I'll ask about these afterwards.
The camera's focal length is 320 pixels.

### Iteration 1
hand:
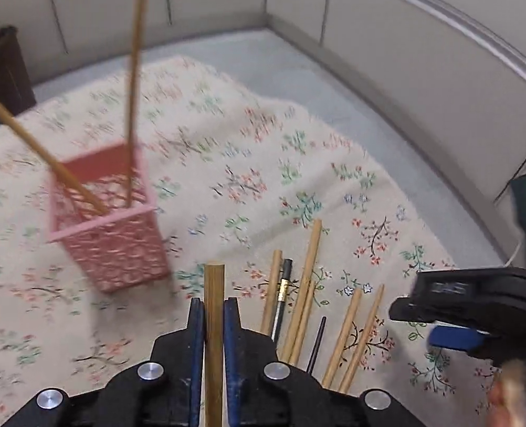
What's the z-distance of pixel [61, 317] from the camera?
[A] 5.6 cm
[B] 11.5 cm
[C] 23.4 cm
C
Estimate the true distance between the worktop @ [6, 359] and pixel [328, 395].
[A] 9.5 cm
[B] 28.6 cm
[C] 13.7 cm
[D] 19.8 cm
B
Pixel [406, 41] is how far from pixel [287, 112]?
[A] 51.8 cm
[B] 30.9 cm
A

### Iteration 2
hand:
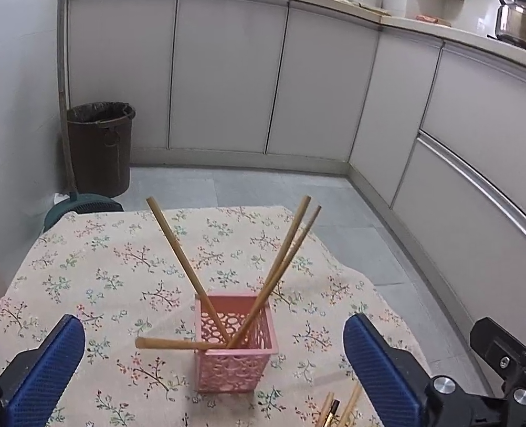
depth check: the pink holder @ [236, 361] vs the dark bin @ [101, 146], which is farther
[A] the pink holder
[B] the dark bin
B

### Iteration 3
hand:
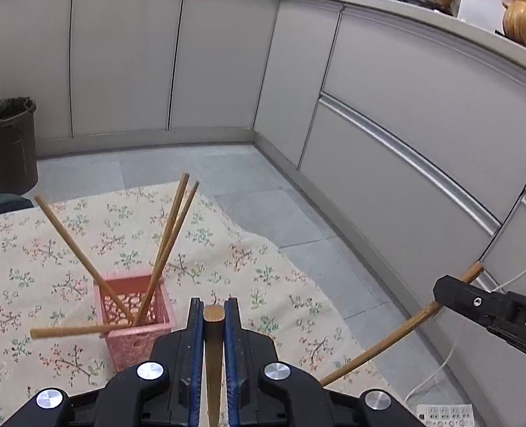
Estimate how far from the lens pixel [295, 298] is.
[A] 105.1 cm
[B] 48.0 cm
B

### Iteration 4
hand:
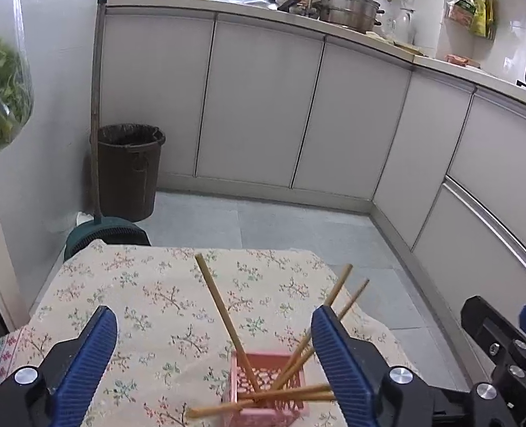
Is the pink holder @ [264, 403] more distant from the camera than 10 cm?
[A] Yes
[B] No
A
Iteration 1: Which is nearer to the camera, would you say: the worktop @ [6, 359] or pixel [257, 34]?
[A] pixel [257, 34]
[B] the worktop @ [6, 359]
B

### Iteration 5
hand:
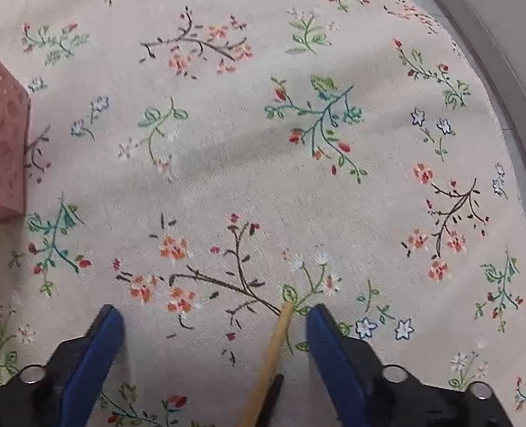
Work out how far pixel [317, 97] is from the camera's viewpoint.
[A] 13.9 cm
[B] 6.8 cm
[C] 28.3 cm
A
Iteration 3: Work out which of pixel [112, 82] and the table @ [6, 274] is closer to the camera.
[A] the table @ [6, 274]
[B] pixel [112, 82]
A
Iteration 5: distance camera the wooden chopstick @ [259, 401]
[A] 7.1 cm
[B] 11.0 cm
B
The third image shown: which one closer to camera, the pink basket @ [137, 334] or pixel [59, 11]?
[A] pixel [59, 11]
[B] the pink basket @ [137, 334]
B
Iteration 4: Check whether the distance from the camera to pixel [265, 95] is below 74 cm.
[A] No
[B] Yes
A
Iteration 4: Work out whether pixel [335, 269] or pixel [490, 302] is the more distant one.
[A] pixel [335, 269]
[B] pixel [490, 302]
A
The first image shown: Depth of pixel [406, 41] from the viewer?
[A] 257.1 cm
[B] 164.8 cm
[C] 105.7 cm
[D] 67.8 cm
D
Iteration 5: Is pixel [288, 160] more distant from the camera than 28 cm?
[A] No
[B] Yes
A
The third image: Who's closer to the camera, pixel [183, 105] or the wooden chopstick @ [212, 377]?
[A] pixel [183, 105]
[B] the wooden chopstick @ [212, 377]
B
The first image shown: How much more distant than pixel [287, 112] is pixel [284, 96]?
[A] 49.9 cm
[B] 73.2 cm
A
